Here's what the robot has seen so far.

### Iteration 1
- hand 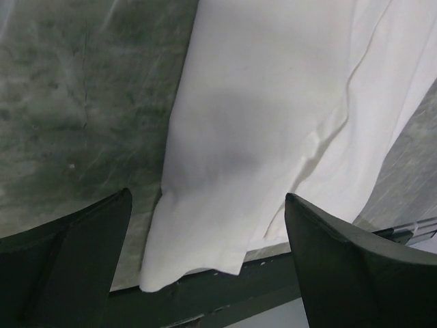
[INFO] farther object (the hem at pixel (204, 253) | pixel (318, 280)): The hem at pixel (204, 253)

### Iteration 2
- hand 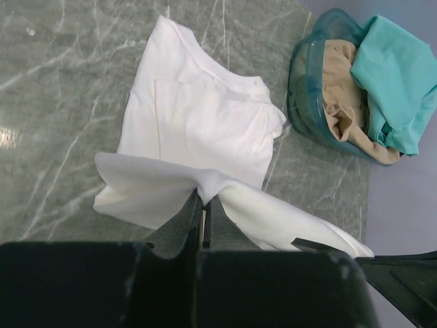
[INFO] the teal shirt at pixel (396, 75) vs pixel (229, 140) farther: The teal shirt at pixel (396, 75)
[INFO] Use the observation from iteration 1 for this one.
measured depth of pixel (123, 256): 0.193m
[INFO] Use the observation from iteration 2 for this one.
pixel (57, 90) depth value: 0.277m
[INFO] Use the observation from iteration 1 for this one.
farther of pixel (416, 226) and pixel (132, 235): Pixel (416, 226)
